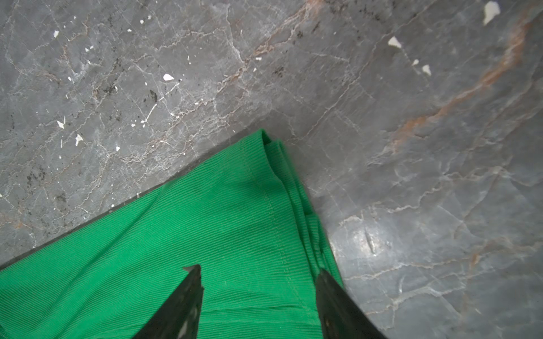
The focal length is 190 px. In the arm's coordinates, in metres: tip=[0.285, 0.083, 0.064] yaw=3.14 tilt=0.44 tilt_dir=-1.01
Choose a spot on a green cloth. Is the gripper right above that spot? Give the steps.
Green cloth: at (230, 218)
Where the gripper would land: (275, 233)
Error right in the image ≈ -0.036 m
Error up in the image ≈ 0.009 m
Image right, in the arm's axes = (cos(yaw), sin(yaw)) = (cos(3.14), sin(3.14)) = (-1.000, 0.002)
Image up, in the arm's axes = (-sin(yaw), cos(yaw)) = (-0.002, -1.000)
Move = error right × image right + error up × image up = -0.036 × (-1.000, 0.002) + 0.009 × (-0.002, -1.000) = (0.036, -0.009) m
Goal = tip + move = (0.285, 0.083) + (0.036, -0.009) = (0.321, 0.074) m
Distance to move = √(0.036² + (-0.009)²) = 0.037 m
Lined up (within 0.02 m)? 0.037 ≥ 0.02, so no
